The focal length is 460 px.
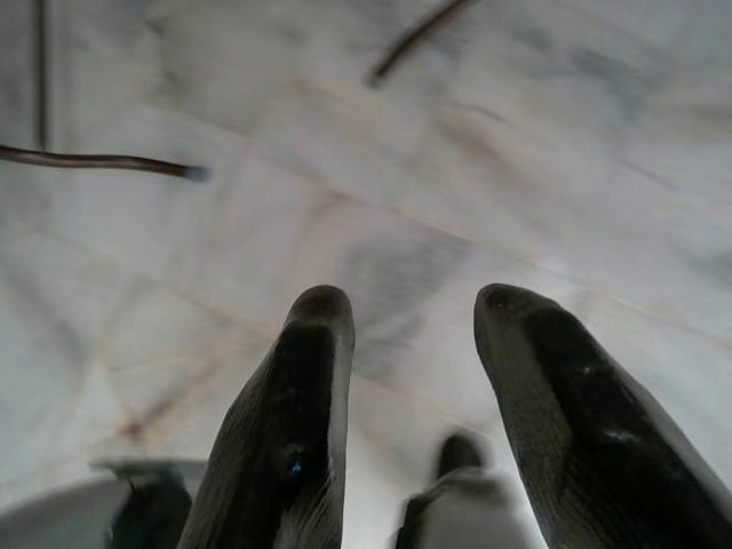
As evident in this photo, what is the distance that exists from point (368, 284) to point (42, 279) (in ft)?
1.962

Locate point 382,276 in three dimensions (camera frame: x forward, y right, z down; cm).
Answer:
(69.8, 2.8, 0.5)

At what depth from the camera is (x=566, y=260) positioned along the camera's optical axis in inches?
25.64

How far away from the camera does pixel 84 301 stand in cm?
80.8

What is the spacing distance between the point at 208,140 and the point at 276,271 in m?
0.284

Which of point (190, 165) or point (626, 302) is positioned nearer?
point (626, 302)

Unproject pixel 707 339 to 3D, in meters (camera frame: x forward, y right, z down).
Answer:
(0.601, 0.452, 0.086)

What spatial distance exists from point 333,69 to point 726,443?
0.815 m

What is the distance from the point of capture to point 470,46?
31.92 inches

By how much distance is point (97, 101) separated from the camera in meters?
0.875

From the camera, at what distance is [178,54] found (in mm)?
871

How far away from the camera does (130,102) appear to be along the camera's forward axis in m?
0.863

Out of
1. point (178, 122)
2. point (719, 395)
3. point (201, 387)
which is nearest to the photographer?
point (719, 395)

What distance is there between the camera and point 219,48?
863 mm

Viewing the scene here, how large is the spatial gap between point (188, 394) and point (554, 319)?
0.749 m

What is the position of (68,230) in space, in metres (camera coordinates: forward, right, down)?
(0.834, -0.537, -0.078)

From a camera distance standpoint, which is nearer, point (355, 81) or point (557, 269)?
point (557, 269)

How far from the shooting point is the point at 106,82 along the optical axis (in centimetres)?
88.0

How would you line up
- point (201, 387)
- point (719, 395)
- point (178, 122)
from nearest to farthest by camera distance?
point (719, 395) → point (201, 387) → point (178, 122)

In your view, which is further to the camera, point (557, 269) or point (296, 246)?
point (296, 246)

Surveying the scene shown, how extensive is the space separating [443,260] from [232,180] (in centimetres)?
39.8

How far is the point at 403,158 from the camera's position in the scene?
765mm

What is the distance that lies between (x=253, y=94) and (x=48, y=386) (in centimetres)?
62.4
